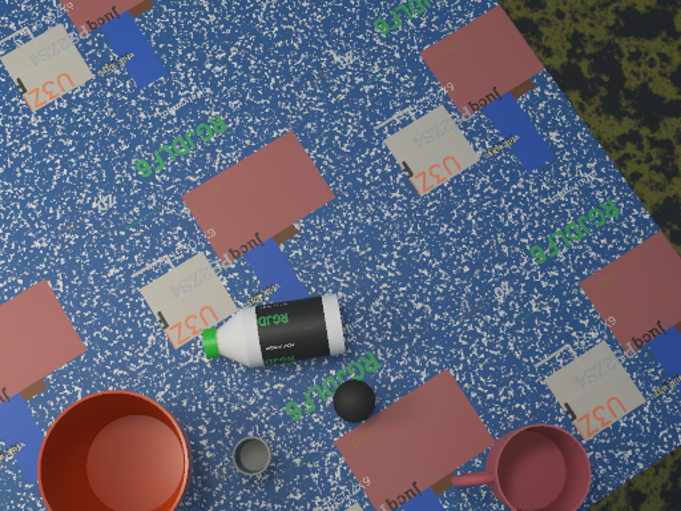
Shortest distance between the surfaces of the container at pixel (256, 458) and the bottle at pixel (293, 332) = 2.6 inches
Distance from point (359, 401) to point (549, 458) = 8.0 inches
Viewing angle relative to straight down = 11 degrees
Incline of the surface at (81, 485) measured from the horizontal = 71 degrees
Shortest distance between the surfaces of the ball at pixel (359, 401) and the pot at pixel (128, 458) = 5.7 inches
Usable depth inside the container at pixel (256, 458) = 1.5 inches
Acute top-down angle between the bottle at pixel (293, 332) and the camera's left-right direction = 9 degrees
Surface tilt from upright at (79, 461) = 19 degrees
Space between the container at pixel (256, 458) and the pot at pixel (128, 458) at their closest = 1.5 inches
